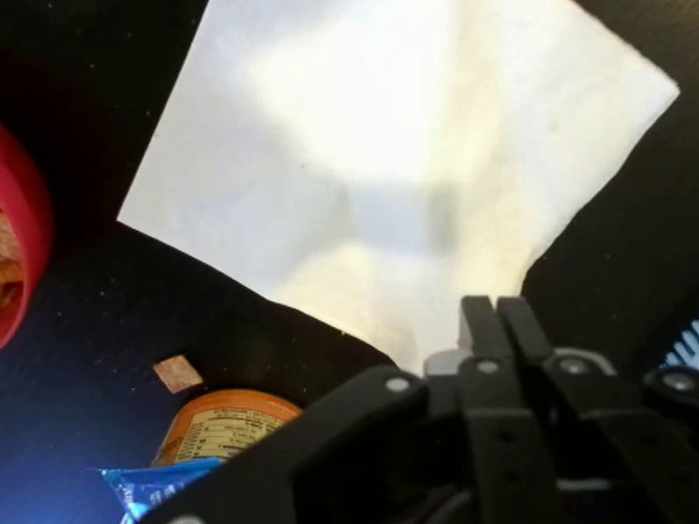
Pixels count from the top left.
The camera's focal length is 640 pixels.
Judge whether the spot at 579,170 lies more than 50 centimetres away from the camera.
no
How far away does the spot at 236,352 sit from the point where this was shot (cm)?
around 31.5 centimetres
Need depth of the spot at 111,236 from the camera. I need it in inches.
around 11.4 inches
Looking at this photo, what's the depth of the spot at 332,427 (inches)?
around 4.2 inches
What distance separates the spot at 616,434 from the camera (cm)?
around 9.6 centimetres
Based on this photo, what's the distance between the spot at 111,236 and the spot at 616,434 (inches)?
around 9.6 inches
